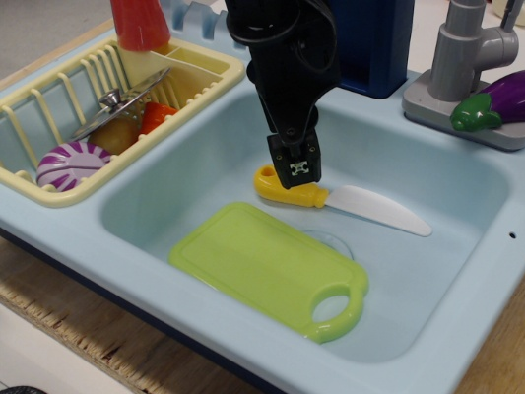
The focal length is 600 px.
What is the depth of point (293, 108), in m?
0.337
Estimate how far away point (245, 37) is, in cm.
30.4
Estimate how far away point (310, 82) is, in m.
0.338
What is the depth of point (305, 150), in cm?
34.5
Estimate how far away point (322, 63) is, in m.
0.328
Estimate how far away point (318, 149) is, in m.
0.348
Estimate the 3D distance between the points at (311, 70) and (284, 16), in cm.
3.8
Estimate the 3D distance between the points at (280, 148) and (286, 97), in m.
0.029
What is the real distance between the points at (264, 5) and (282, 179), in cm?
11.0
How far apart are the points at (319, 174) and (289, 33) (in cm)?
9.7
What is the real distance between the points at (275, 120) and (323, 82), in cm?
3.6
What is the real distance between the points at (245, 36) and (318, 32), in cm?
3.8
